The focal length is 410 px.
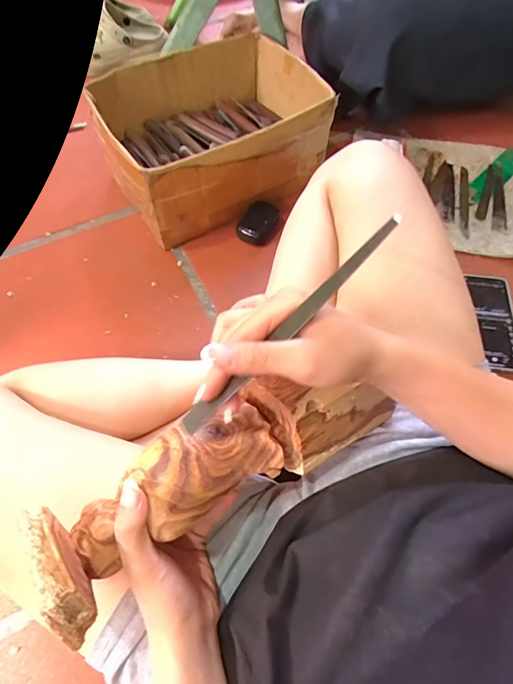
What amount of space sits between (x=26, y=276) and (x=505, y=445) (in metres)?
0.678

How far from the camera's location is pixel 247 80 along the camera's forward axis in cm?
75.7

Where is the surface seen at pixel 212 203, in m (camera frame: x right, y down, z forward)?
(-0.069, -0.218, 0.637)

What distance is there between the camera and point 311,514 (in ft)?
0.994

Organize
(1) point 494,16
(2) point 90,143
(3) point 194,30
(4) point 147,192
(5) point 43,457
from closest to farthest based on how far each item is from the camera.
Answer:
(5) point 43,457 < (4) point 147,192 < (1) point 494,16 < (3) point 194,30 < (2) point 90,143

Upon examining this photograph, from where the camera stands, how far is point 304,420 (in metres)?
0.306

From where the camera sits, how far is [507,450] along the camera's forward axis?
291mm

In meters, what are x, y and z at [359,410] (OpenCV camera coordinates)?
(0.087, 0.058, 0.344)

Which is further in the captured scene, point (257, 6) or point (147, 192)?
point (257, 6)

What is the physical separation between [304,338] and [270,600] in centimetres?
17.1

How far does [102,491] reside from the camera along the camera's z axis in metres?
0.351

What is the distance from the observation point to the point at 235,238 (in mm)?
684

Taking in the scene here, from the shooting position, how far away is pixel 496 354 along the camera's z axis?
22.39 inches

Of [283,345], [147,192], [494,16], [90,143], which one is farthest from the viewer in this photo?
[90,143]

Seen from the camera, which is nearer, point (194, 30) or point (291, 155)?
point (291, 155)

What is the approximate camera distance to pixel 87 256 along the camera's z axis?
0.665 metres

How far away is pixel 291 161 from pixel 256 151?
3.44 inches

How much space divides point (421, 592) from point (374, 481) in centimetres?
8.5

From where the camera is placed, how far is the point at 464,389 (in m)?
0.280

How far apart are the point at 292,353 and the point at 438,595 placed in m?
0.163

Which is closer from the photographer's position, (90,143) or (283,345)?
(283,345)

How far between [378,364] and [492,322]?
1.379 ft

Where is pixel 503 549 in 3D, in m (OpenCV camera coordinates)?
(0.148, 0.124, 0.242)
